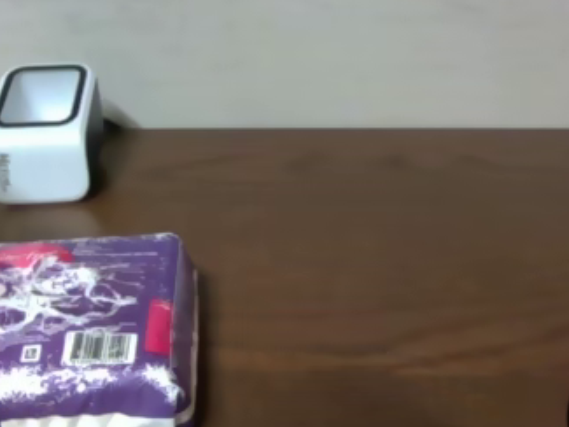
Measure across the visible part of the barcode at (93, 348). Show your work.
Physical size ≈ 3.1 cm
Edges: (65, 348), (135, 348)
Size in pixels = 135 − 65 = 70 px
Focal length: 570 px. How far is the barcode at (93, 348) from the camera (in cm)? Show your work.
Depth = focal length × physical size / size in pixels = 570 × 3.1 / 70 = 25.2 cm
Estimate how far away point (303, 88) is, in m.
0.588
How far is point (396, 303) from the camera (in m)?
0.363
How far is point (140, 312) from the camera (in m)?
0.276
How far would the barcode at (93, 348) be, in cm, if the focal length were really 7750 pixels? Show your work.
Depth = focal length × physical size / size in pixels = 7750 × 3.1 / 70 = 343.2 cm
